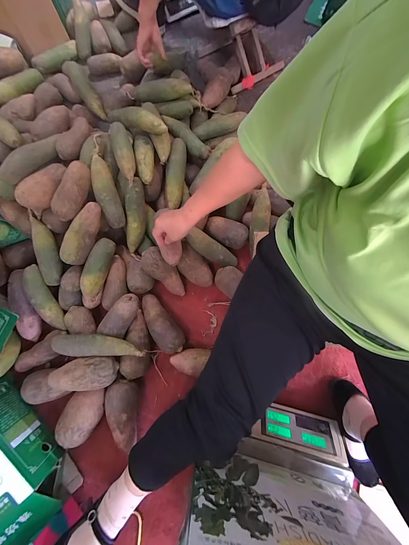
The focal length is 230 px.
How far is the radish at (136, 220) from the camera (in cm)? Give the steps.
Edge pixels: (134, 177), (137, 249)
Actual size: about 20.5 cm
Size in the image = sqrt((137 - 134)^2 + (249 - 177)^2) = 72 px
Depth = focal length * actual size / size in the image = 230 * 20.5 / 72 = 65.5 cm
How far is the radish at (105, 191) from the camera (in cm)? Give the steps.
Edge pixels: (94, 153), (119, 228)
Actual size: about 21.2 cm
Size in the image = sqrt((119 - 94)^2 + (228 - 153)^2) = 79 px
Depth = focal length * actual size / size in the image = 230 * 21.2 / 79 = 61.7 cm
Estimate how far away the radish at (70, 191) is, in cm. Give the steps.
Edge pixels: (86, 165), (59, 219)
Actual size: about 15.6 cm
Size in the image = sqrt((86 - 59)^2 + (219 - 165)^2) = 60 px
Depth = focal length * actual size / size in the image = 230 * 15.6 / 60 = 59.8 cm
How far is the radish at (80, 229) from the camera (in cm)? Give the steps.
Edge pixels: (98, 204), (66, 264)
Actual size: about 17.9 cm
Size in the image = sqrt((98 - 66)^2 + (264 - 204)^2) = 68 px
Depth = focal length * actual size / size in the image = 230 * 17.9 / 68 = 60.5 cm
